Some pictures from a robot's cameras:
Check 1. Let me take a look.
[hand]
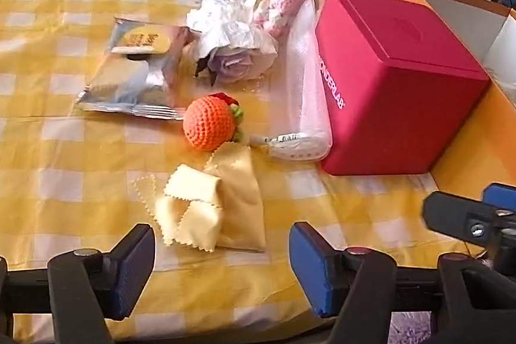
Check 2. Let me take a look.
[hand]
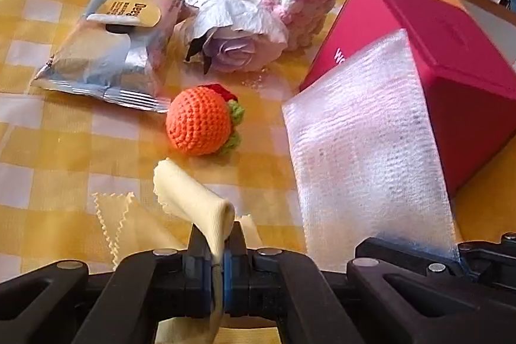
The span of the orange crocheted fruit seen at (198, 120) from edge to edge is 0.047 meters.
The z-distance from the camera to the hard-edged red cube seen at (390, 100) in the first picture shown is 0.303 meters.
